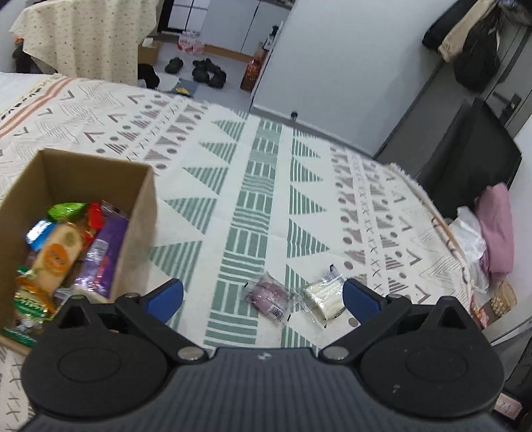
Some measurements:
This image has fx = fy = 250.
**Pretend the robot grabs the pale cream packet at x=324, y=295 and brings it to the cardboard box at x=139, y=212. Does the gripper carry it left or right in the frame?**
left

**In terms of the image's left and right, which way does the purple packet at x=269, y=295 go to reach the cardboard box at x=139, y=212?**
left

**To get to the red bag at x=252, y=71, which way along the depth axis does the cardboard box at x=139, y=212 move, closer to the camera or farther from it?**
farther

**Across the image, toward the cardboard box at x=139, y=212, which way does the red bag at x=252, y=71 need to go? Left or right?**
left

**would the cardboard box at x=139, y=212 travel farther from the camera or closer to it on its way to the pale cream packet at x=324, y=295?**
farther

**Does the red bag at x=252, y=71 need to move down or up in the image so that it reaches the cardboard box at x=139, y=212?**
down

